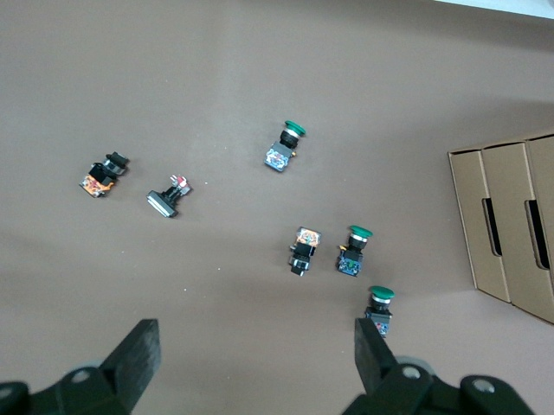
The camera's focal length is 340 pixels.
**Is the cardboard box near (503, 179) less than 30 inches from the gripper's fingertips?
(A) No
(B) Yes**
B

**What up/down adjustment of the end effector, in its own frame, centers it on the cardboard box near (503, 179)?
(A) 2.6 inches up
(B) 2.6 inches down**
A

